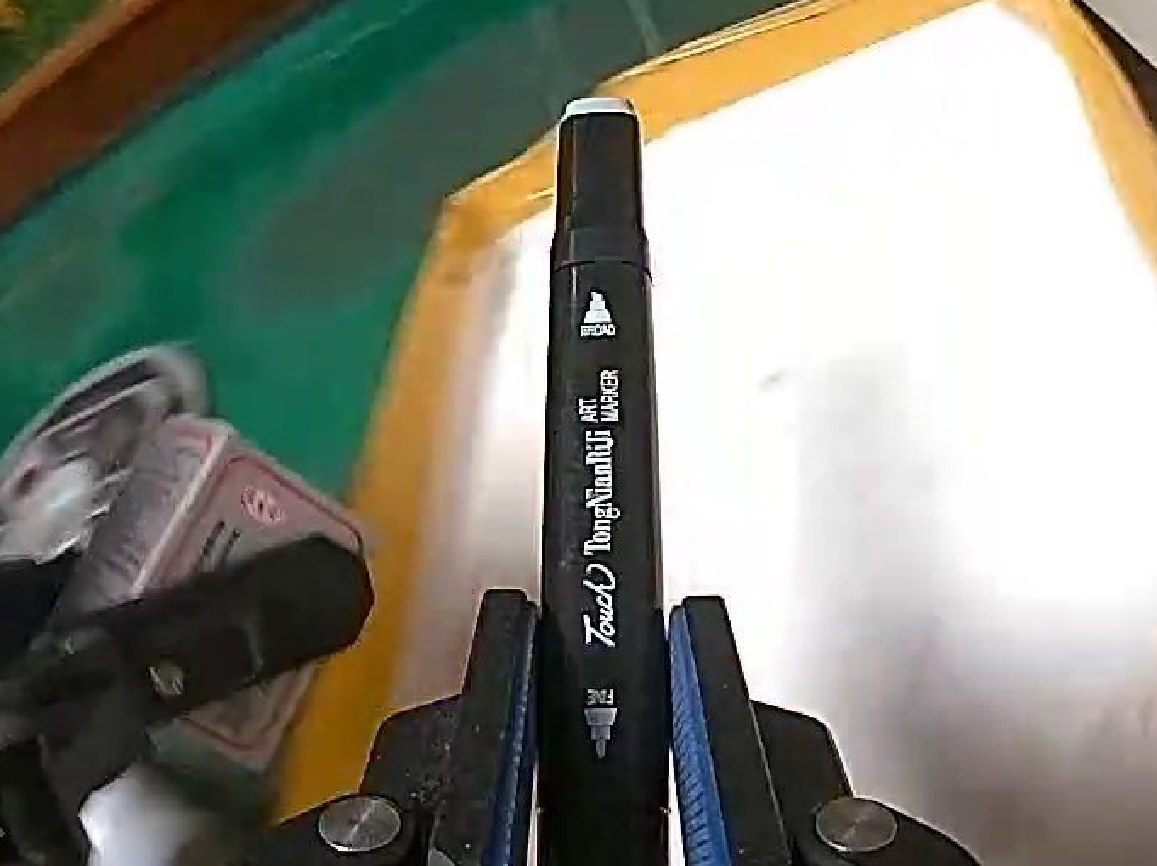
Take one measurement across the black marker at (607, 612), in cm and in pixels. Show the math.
Actual size ≈ 1.3 cm
Opposite edges: (542, 612), (665, 612)
Size in pixels = 665 - 542 = 123 px
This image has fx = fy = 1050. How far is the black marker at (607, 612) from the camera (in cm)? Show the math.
Depth = focal length × actual size / size in pixels = 1050 × 1.3 / 123 = 11.1 cm
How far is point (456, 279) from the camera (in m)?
0.316
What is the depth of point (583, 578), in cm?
11.0
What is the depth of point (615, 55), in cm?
43.3
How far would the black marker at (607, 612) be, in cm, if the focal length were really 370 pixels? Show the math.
Depth = focal length × actual size / size in pixels = 370 × 1.3 / 123 = 3.9 cm
